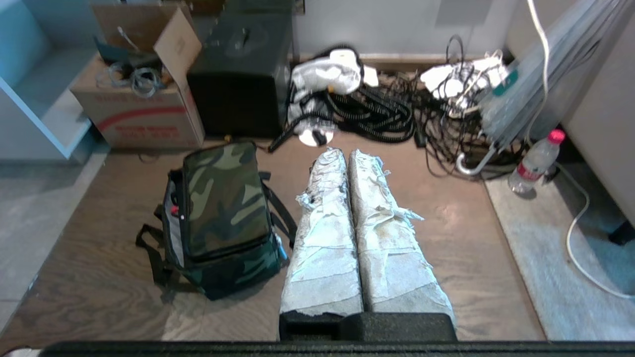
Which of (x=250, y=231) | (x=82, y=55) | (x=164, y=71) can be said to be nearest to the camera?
(x=250, y=231)

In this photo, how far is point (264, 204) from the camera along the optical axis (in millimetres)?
688

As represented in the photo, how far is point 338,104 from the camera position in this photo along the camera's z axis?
3.545 ft

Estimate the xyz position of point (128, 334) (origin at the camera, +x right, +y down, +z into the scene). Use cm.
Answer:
(-40.2, 32.7, 67.2)

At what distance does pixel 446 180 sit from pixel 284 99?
54.9 centimetres

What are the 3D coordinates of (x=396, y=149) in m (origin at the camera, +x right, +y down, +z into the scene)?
(0.244, -0.096, 1.016)

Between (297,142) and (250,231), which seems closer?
(250,231)

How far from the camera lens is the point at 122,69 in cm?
87.7

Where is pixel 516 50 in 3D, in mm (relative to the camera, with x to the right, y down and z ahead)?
(682, -445, 1099)

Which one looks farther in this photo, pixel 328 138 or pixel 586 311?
pixel 328 138

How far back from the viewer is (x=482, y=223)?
84.7 centimetres

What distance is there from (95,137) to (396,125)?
0.976m

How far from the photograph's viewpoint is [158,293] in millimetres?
734

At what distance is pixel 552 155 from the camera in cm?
79.2

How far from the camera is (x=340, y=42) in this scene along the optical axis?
1194 mm

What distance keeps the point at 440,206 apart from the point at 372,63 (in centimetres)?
65.2

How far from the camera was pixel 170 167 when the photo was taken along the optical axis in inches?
38.27

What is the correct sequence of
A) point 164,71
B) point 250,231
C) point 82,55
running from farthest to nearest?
point 82,55
point 164,71
point 250,231

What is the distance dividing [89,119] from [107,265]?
44.8cm

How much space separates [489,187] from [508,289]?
29.5 cm

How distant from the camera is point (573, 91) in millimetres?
786

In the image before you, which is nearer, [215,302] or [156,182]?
[215,302]

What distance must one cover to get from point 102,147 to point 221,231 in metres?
0.650
